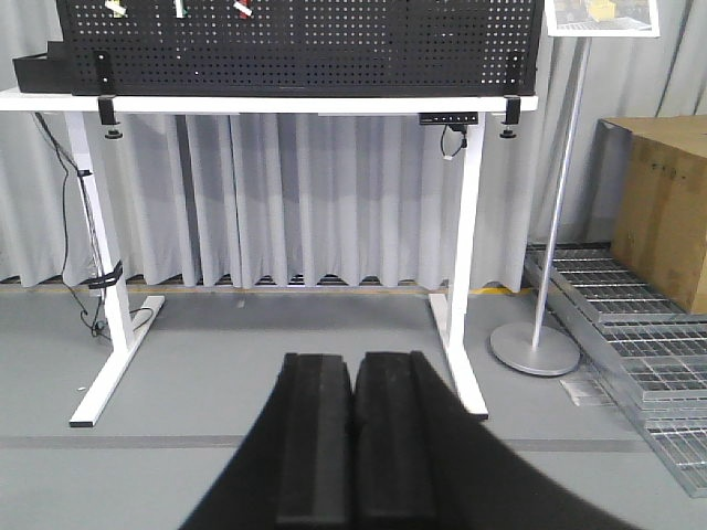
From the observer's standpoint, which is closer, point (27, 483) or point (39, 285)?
point (27, 483)

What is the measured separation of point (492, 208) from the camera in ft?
6.76

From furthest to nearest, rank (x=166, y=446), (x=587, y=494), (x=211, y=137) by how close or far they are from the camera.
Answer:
(x=211, y=137), (x=166, y=446), (x=587, y=494)

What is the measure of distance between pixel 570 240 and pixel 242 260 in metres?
1.35

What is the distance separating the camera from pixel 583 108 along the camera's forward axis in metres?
2.05

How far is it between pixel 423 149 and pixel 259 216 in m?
0.66

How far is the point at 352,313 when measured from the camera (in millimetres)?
2020

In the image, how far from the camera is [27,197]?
6.612ft

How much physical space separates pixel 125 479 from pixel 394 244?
1197 mm

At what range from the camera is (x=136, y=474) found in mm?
1298

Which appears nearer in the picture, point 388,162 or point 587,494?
point 587,494

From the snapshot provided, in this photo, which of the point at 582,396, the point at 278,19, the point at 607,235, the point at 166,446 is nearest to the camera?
the point at 278,19

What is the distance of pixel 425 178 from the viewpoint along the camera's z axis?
1.99 meters

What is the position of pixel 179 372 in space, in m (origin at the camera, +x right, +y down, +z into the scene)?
(-0.530, 0.384, 1.676)

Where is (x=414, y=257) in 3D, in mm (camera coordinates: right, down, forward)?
(243, 41, 2145)

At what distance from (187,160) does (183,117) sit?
0.505 ft

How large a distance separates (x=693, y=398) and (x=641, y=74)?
1203mm

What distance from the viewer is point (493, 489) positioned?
0.234ft

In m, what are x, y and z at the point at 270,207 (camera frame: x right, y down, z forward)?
(-0.305, -0.149, 2.011)

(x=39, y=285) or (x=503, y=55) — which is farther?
(x=39, y=285)

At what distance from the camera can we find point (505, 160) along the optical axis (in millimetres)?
1993

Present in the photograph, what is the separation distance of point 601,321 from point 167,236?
1540 millimetres

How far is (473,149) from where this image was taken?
1479 mm
